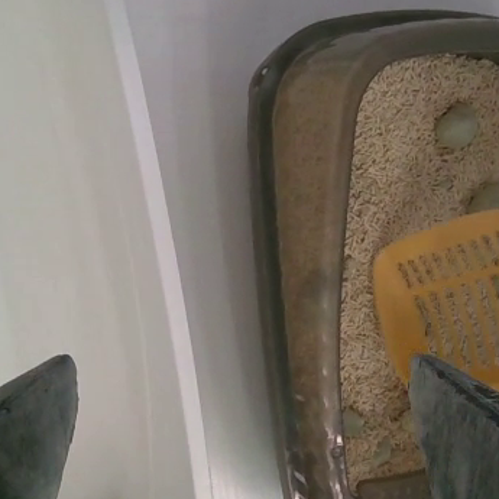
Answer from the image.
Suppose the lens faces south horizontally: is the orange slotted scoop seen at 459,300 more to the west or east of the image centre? west
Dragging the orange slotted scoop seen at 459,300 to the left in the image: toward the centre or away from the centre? toward the centre
